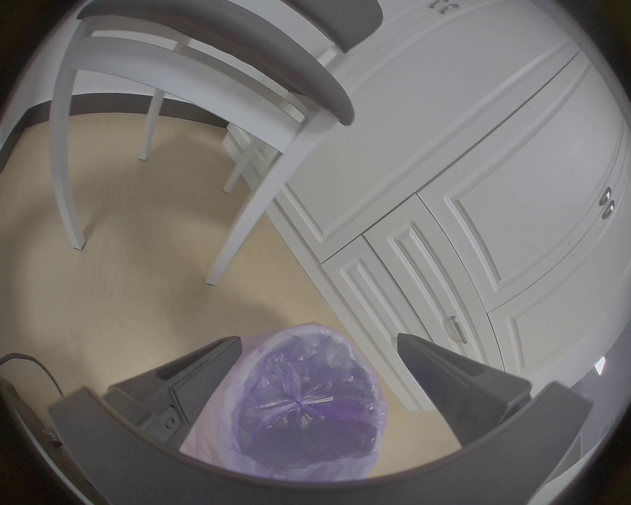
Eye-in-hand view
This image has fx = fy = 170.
(1) Estimate the distance between the camera and the spot at pixel (362,329).
1) 358 mm 2) 565 mm
Solution: 2
(2) What's the range from the camera to the spot at pixel (249,122)?
1) 139 mm 2) 68 mm 3) 34 mm
Solution: 1
(3) Does the spot at pixel (192,338) lie farther from the camera than the spot at pixel (275,238)?
1) No 2) Yes
Solution: 1
(4) Let me know the depth of the spot at pixel (288,128).
1) 284 mm 2) 517 mm 3) 156 mm
Solution: 3
(5) Does the spot at pixel (378,404) or the spot at pixel (367,247) sit farther from the camera?
1) the spot at pixel (367,247) 2) the spot at pixel (378,404)
Solution: 1
(6) Please determine how far apart the spot at pixel (367,247) and the spot at pixel (192,338) are.
1) 491 mm 2) 258 mm
Solution: 1
(7) So how far is the spot at pixel (378,404) from the spot at pixel (275,238)?
1) 573 mm 2) 1255 mm 3) 6034 mm 4) 2752 mm
Solution: 1
(8) How distant is the spot at pixel (288,128) from the spot at pixel (249,122)?
1) 22 mm 2) 78 mm 3) 148 mm 4) 41 mm
Solution: 4
